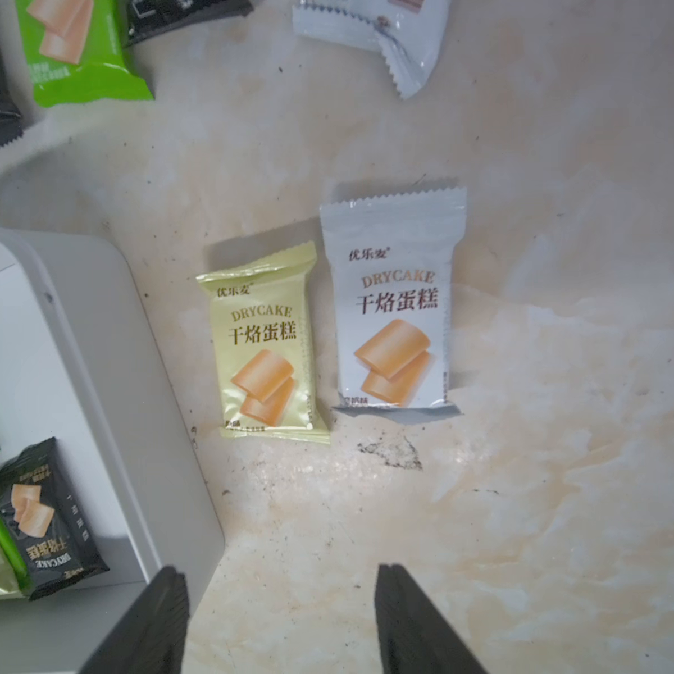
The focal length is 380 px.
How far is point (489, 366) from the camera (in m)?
0.162
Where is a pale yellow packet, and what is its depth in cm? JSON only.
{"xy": [259, 310], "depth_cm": 16.4}
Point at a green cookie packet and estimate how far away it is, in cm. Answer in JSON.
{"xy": [72, 31], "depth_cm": 15.1}
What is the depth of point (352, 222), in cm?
15.1
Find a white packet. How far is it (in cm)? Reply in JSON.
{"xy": [394, 237], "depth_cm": 14.8}
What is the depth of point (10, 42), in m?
0.173
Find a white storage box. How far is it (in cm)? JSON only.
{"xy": [34, 368], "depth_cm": 20.9}
